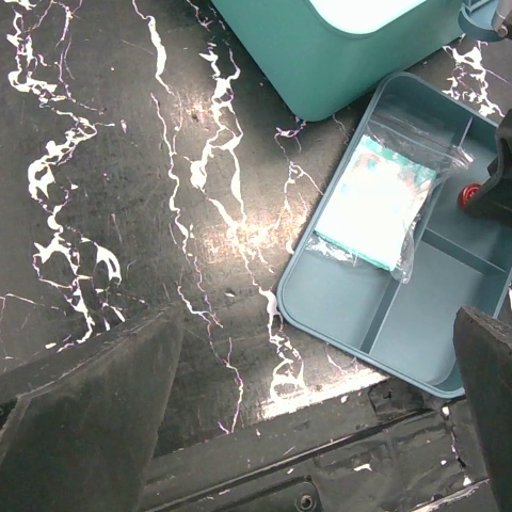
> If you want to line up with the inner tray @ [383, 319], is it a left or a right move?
right
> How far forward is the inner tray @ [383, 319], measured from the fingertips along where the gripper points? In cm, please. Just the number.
10.2
